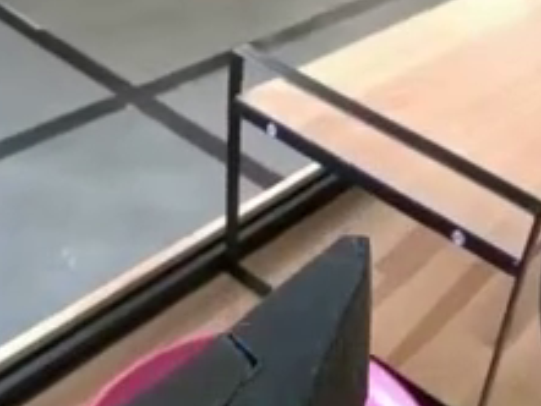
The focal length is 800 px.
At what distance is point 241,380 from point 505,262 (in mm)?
336

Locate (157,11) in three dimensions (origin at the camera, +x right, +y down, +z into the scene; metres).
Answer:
(-0.396, -0.694, 2.895)

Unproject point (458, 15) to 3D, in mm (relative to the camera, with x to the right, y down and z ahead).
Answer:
(148, -147, 600)

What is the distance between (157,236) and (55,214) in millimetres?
253

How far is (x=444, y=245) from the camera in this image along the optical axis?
0.61 meters

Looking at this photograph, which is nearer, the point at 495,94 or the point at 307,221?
the point at 495,94

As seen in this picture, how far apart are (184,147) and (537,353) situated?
1.75 meters

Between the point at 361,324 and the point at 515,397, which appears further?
the point at 515,397

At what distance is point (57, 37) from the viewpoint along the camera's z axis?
104.82 inches

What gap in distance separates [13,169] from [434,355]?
1.75 meters

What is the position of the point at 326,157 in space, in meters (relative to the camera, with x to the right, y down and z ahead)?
(0.032, -0.026, 0.444)

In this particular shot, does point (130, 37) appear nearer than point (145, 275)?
No

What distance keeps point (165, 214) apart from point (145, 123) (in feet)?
1.37

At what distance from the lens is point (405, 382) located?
19.83 inches

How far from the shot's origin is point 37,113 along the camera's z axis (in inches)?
90.42

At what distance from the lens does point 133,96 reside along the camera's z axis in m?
2.41

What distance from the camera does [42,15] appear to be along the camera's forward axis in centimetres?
278.4

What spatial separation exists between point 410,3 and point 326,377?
10.451 feet

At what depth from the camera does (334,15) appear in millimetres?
2839

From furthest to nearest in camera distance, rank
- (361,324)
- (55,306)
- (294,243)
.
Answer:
(55,306), (294,243), (361,324)

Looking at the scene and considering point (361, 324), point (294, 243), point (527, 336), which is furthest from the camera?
point (294, 243)

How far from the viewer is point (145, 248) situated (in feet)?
6.14

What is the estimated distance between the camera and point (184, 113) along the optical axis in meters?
2.34
